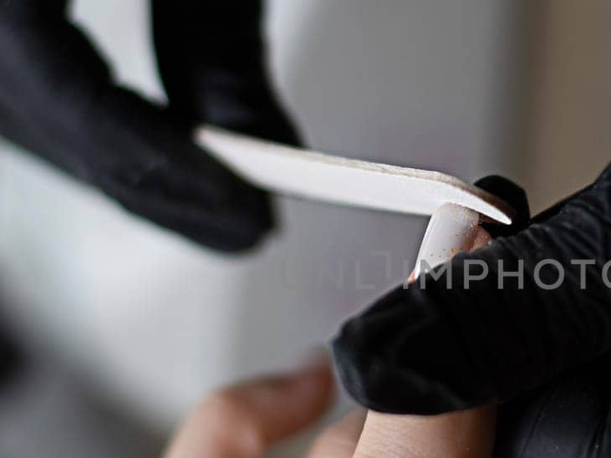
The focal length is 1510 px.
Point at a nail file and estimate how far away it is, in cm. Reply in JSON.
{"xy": [344, 176], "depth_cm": 27.4}
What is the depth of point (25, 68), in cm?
35.5
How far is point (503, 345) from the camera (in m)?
0.230
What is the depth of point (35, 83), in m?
0.354
